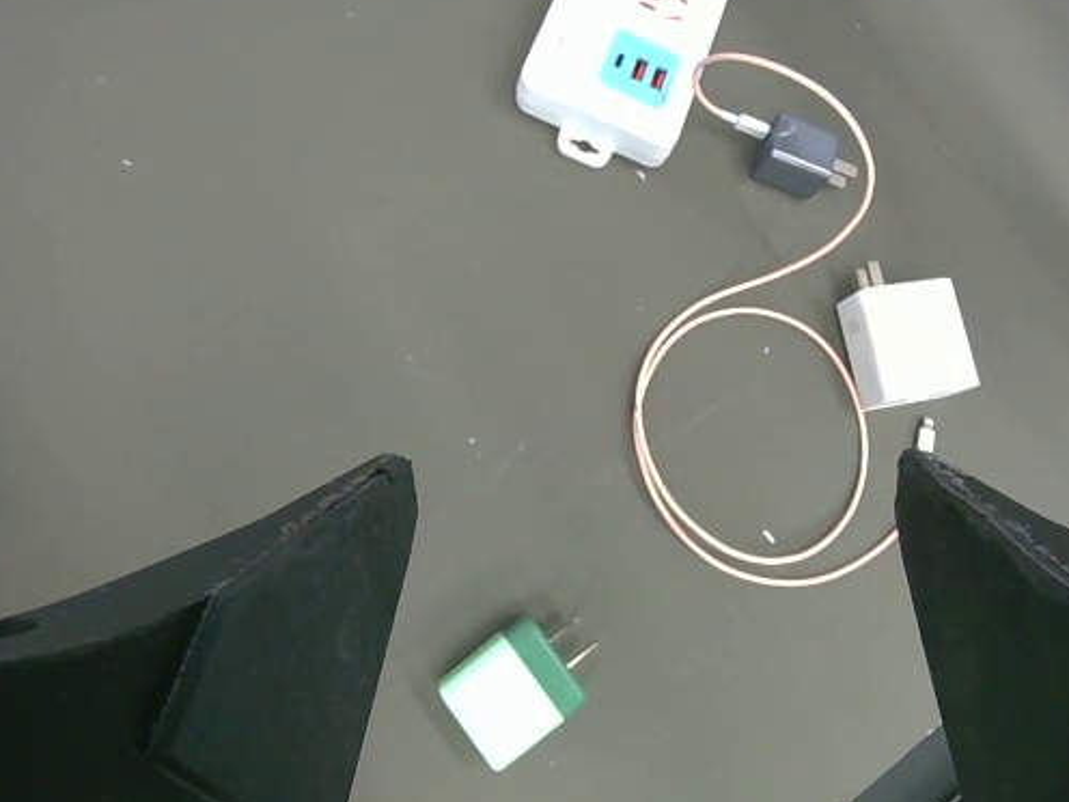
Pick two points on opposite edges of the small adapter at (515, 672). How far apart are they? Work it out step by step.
True size ≈ 4.2 cm
Edge pixels: (489, 639), (558, 725)
Apparent size = sqrt((558 - 489)^2 + (725 - 639)^2) = 110 px
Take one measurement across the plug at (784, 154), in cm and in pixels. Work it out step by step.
True size ≈ 4.3 cm
Edge pixels: (754, 164), (836, 138)
Apparent size = sqrt((836 - 754)^2 + (164 - 138)^2) = 86 px
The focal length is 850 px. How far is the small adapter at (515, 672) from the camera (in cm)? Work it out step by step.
Depth = focal length * true size / apparent size = 850 * 4.2 / 110 = 32.5 cm
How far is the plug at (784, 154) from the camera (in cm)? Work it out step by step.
Depth = focal length * true size / apparent size = 850 * 4.3 / 86 = 42.5 cm
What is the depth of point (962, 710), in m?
0.12
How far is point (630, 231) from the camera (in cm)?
41.2
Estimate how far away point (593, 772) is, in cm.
35.0
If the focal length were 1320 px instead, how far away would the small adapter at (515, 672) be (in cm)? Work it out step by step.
Depth = focal length * true size / apparent size = 1320 * 4.2 / 110 = 50.4 cm
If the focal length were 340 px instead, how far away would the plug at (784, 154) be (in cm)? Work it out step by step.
Depth = focal length * true size / apparent size = 340 * 4.3 / 86 = 17.0 cm
